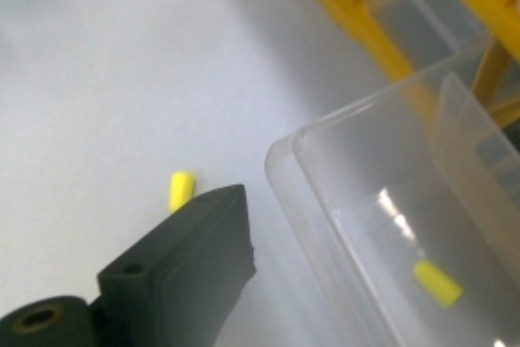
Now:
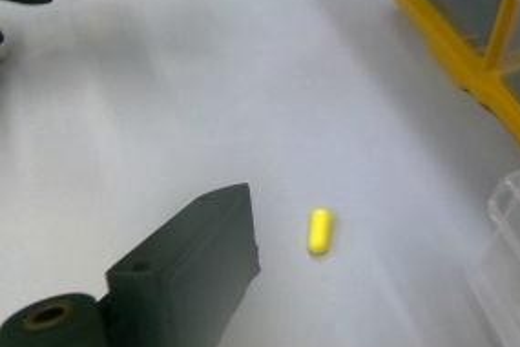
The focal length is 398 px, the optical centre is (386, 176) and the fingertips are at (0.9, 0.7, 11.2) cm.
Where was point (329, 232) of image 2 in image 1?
[190, 195]
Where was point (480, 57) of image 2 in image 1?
out of view
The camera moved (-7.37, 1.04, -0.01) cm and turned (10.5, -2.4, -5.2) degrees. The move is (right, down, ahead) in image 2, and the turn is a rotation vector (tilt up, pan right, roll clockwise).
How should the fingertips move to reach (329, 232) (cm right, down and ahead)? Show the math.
Match in image 1: (190, 195)
Lens distortion: small
Corrected for the turn = (190, 195) rotated by (-10.5, 2.4, 5.2) degrees = (202, 251)
Parallax in x = 202 - 329 = -127 px
Pixels from centre = 202 - 386 = -184 px
Depth = (focal length * move right - pixels from centre * move ahead) / parallax = (398 * (-7.37) - (-184) * (-0.01)) / (-127) = (-2933.26 - 1.84) / (-127) = -2935.1 / (-127) = 23.1 cm
Right of the camera = (x - centre x) * depth / focal length = (329 - 386) * 23.1 / 398 = -3.3 cm
Down from the camera = (y - centre y) * depth / focal length = (232 - 176) * 23.1 / 398 = 3.3 cm
From the fingertips = (right, down, depth) - fingertips = (-3.3, 3.3, 23.1) - (0.9, 0.7, 11.2) = (-4.2, 2.6, 11.9) cm
Between the fingers? no
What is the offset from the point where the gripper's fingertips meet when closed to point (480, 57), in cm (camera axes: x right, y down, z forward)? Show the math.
Match in image 1: out of view, so can't triangulate
Depth ~ 29.4 cm
Right of the camera = (x - centre x) * depth / focal length = (480 - 386) * 29.4 / 398 = 6.9 cm
Down from the camera = (y - centre y) * depth / focal length = (57 - 176) * 29.4 / 398 = -8.8 cm
From the fingertips = (right, down, depth) - fingertips = (6.9, -8.8, 29.4) - (0.9, 0.7, 11.2) = (6.0, -9.5, 18.2) cm
Between the fingers? no
